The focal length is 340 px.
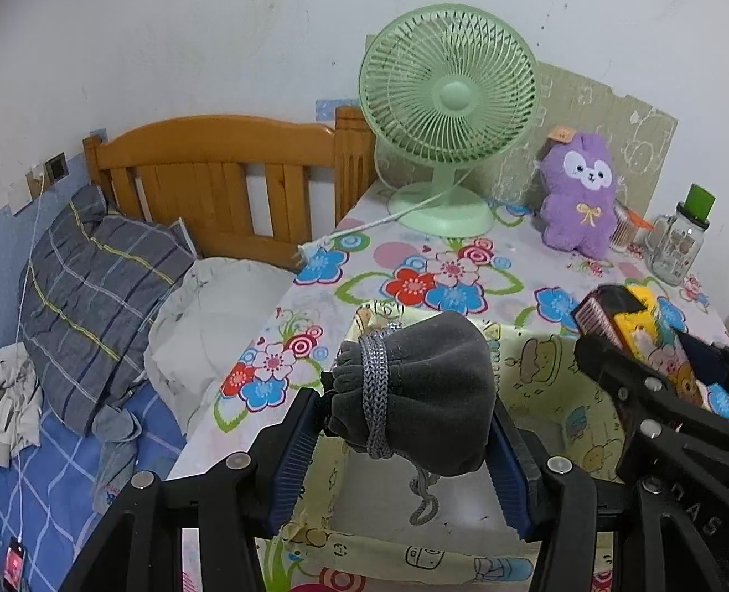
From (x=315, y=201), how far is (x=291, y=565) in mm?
672

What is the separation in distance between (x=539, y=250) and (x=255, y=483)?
514 millimetres

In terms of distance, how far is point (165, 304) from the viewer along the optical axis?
2.087ft

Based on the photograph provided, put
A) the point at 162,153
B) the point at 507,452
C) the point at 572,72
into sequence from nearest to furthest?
the point at 507,452 < the point at 572,72 < the point at 162,153

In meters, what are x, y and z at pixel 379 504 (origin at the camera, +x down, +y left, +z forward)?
(0.144, -0.008, 0.205)

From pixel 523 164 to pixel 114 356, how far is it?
2.953ft

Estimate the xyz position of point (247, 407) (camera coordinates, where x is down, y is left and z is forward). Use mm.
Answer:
(94, 102, 270)

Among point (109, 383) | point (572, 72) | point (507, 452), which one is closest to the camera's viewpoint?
point (507, 452)

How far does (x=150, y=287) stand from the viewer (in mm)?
658

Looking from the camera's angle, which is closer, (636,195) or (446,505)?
(446,505)

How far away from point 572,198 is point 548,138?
5.41 inches

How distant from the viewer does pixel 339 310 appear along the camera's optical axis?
36.5cm

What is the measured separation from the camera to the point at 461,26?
273 millimetres

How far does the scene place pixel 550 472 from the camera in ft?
0.215

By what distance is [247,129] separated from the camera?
2.041 ft

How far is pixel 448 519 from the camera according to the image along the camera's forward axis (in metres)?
0.195

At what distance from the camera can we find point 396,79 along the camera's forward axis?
0.329 meters

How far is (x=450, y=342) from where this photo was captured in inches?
4.23

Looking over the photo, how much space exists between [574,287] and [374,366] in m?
0.421

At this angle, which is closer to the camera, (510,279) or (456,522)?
(456,522)

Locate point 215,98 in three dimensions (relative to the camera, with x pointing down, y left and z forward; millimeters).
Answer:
(-442, 343, 617)

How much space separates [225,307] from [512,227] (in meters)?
0.474

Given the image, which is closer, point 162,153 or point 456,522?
point 456,522
